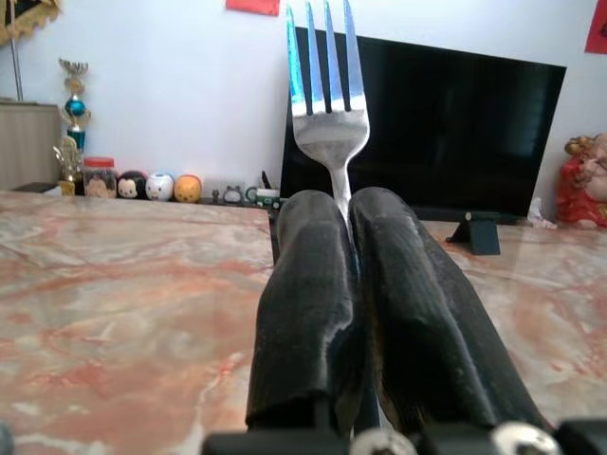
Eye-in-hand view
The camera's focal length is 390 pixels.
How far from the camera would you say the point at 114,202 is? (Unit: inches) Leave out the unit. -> 33
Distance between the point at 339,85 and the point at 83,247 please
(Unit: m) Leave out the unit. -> 0.58
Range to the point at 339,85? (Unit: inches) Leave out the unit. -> 5
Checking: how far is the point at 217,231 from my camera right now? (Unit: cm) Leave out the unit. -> 72
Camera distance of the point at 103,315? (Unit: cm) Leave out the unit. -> 41
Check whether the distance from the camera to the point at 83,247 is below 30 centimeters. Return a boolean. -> false
